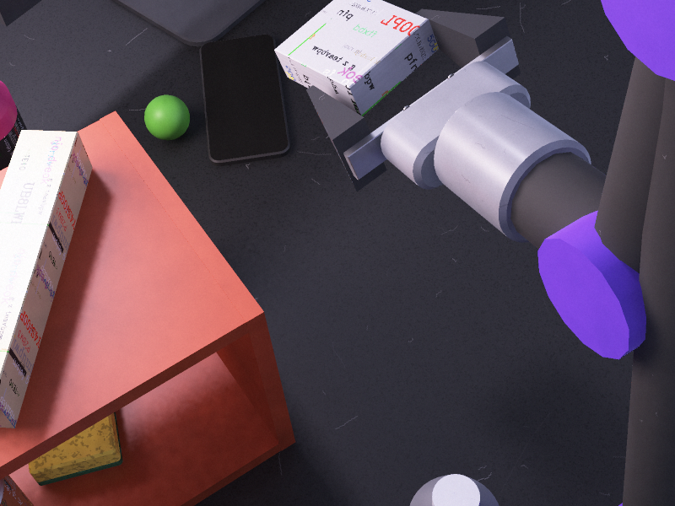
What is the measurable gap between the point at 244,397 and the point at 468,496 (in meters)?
0.242

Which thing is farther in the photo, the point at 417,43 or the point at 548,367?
the point at 548,367

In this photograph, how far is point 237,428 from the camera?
0.839m

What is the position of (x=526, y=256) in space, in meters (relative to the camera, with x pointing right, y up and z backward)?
(0.164, -0.003, -0.926)

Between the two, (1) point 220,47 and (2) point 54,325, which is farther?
(1) point 220,47

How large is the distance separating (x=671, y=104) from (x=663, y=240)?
73 millimetres

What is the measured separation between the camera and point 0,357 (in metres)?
0.628

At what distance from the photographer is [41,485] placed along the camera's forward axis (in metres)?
0.821

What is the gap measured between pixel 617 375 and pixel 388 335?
187mm

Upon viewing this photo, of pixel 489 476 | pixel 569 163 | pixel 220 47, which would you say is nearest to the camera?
pixel 569 163

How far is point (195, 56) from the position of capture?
3.579 feet

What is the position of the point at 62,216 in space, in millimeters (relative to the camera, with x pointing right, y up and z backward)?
(-181, 24, -703)

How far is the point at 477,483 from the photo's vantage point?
71.4 cm

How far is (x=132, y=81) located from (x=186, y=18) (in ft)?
0.299

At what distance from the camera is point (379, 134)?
64.1cm

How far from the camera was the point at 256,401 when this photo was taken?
2.690ft

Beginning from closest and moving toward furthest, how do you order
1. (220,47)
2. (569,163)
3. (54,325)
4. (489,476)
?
(569,163) < (54,325) < (489,476) < (220,47)

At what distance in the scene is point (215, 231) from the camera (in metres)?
0.964

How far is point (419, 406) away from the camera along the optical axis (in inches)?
33.60

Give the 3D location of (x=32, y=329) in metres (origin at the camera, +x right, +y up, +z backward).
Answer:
(-0.189, -0.047, -0.664)

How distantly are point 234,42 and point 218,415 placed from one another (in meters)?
0.418

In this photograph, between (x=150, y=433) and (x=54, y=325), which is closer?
(x=54, y=325)

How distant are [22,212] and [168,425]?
9.27 inches
